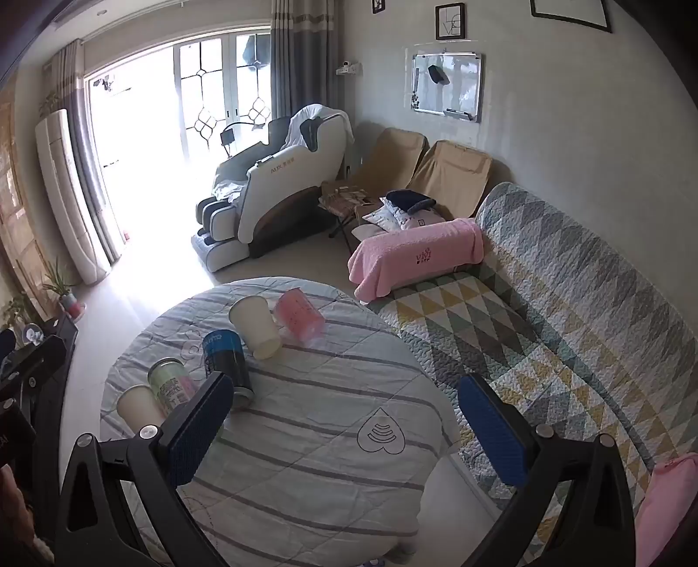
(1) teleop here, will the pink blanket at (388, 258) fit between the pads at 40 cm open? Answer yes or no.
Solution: Yes
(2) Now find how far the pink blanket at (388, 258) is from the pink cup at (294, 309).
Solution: Roughly 60 cm
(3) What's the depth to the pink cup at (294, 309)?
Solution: Roughly 43 cm
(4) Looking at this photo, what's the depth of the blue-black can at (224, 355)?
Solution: Roughly 35 cm
